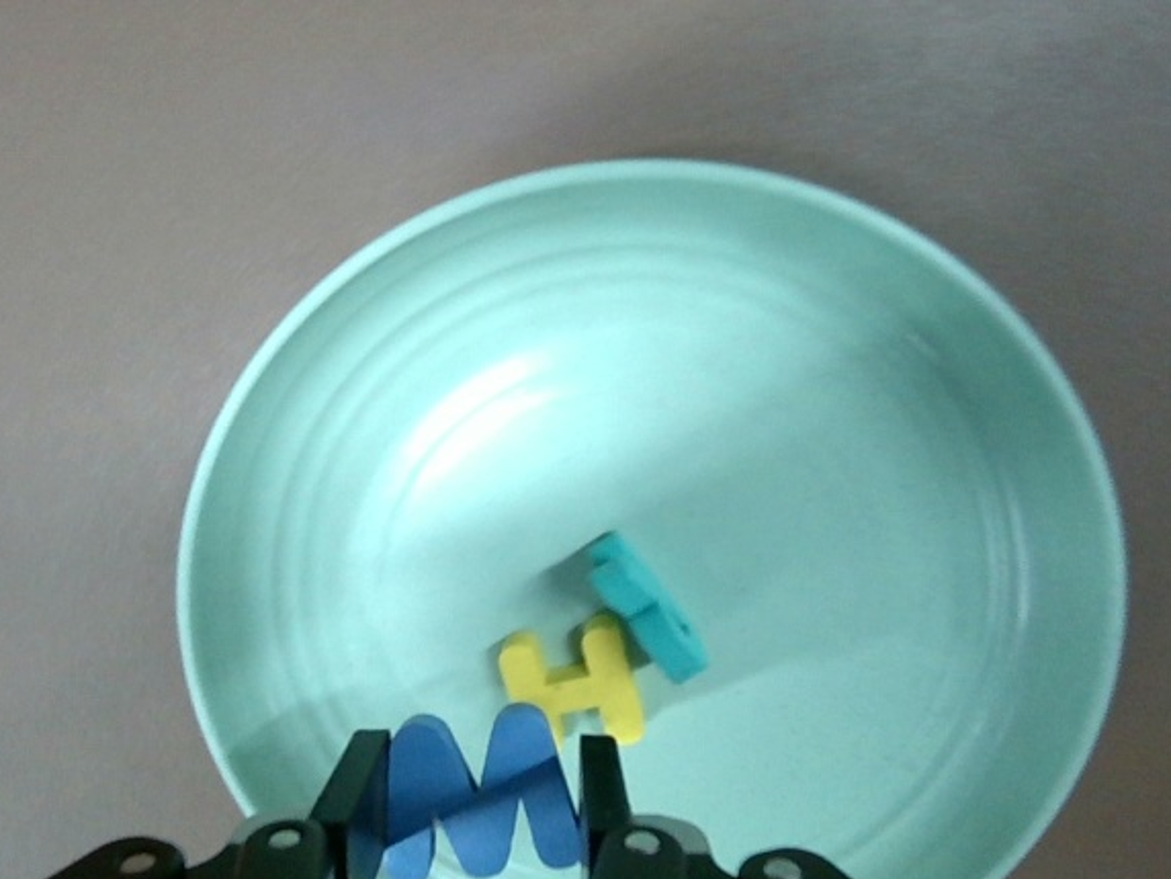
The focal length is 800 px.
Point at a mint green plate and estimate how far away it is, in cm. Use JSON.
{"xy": [719, 363], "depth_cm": 17.2}
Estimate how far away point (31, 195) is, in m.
0.18
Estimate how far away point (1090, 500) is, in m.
0.16
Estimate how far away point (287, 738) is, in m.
0.20
